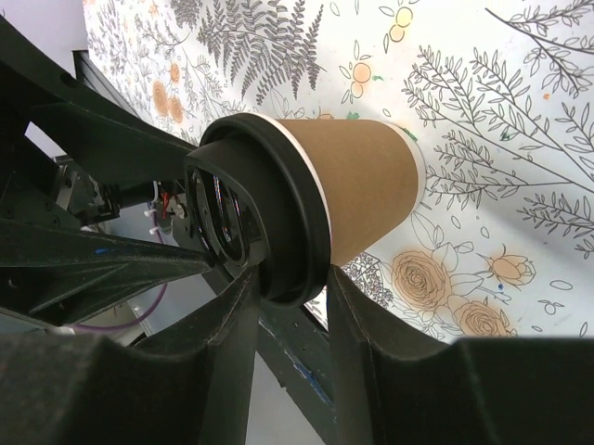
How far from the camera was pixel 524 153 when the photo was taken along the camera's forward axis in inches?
6.30

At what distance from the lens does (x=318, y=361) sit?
0.338 m

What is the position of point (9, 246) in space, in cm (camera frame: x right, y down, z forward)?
(-10.2, 0.7, 12.8)

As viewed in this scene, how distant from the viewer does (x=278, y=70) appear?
262 millimetres

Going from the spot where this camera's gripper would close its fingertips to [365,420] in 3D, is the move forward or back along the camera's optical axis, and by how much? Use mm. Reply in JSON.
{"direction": "back", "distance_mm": 85}

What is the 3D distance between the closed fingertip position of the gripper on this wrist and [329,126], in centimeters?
6.9

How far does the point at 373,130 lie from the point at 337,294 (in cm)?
10.6

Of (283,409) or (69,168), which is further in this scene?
(283,409)

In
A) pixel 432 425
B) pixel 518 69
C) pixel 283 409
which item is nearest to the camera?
pixel 432 425

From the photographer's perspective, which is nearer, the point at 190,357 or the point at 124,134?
the point at 190,357

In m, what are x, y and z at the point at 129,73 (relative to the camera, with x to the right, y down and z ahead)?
(-0.220, -0.200, 0.473)

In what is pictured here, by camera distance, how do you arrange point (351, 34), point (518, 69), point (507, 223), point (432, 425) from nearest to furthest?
point (432, 425)
point (518, 69)
point (507, 223)
point (351, 34)

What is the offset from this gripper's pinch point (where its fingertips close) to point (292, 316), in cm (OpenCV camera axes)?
(-0.3, 6.7, 20.0)

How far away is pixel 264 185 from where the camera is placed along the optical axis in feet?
0.430

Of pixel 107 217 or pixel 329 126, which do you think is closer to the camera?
pixel 329 126

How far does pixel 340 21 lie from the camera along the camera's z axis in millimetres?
211

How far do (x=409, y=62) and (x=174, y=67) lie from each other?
0.276 m

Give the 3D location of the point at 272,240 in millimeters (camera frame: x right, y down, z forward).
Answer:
(-9, 5, 130)

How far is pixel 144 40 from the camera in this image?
413 mm

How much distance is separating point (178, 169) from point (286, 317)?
0.204 metres

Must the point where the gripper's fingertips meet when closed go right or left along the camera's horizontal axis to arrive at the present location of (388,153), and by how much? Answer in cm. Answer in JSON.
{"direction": "right", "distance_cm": 4.6}

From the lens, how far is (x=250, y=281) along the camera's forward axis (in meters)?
0.123

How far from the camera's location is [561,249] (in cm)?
16.0

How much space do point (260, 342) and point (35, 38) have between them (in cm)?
58.0

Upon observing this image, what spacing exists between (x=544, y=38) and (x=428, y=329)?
0.541ft

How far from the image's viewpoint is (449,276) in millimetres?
207

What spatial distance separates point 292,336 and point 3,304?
0.254 meters
